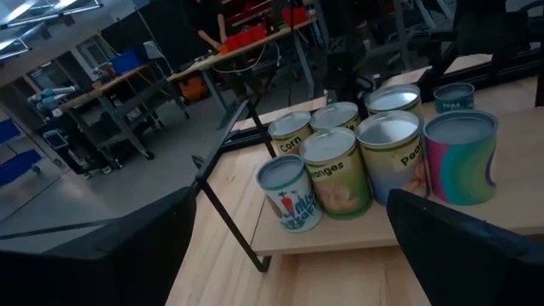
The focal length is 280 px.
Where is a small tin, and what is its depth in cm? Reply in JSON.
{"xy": [460, 132], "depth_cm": 27.9}
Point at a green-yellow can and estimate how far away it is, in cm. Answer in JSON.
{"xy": [329, 151], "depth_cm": 31.2}
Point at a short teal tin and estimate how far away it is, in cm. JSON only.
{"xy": [454, 94], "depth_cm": 50.7}
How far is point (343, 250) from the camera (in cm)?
36.7
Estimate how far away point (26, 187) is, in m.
4.583
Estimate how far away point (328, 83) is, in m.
0.586
